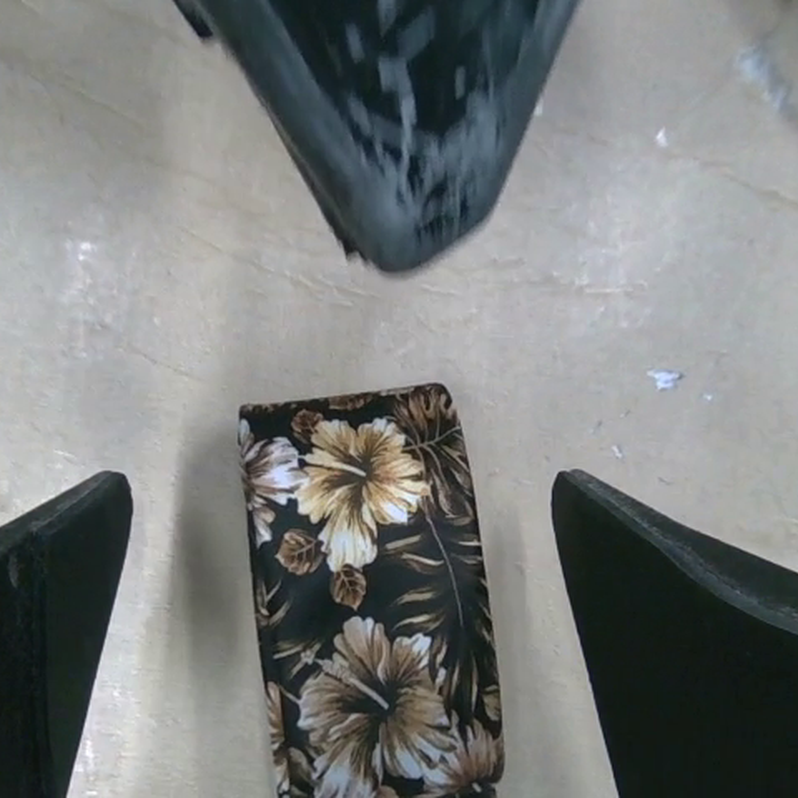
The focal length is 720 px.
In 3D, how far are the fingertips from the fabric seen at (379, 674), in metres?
About 0.039 metres.

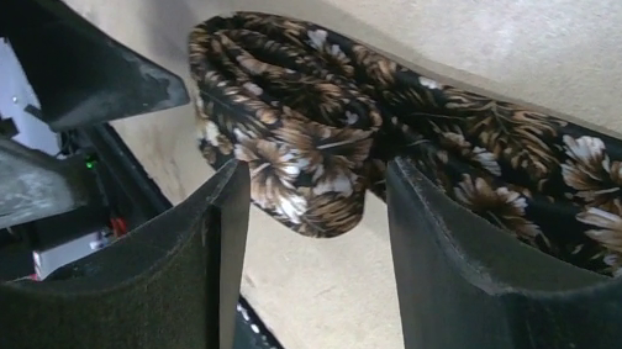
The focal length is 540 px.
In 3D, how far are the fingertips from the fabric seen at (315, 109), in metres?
About 0.020 metres.

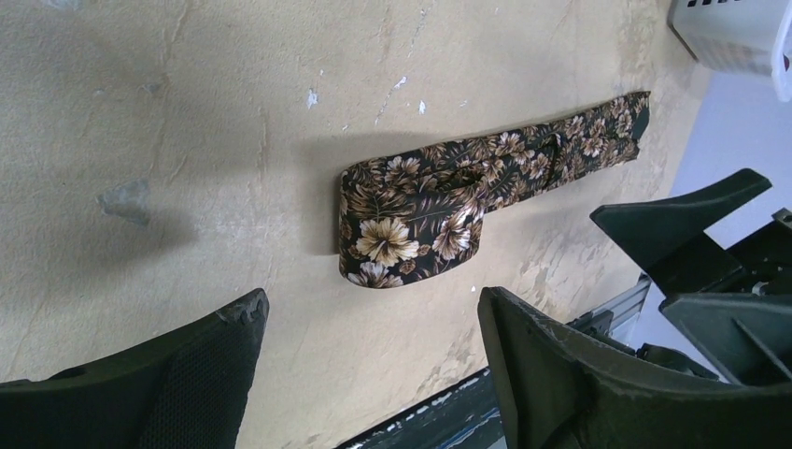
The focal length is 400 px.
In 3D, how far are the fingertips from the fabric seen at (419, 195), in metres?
About 0.058 metres.

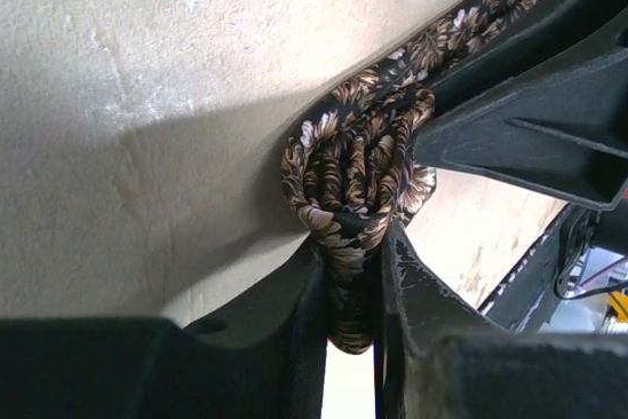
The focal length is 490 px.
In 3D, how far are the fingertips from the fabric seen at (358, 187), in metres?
About 0.014 metres.

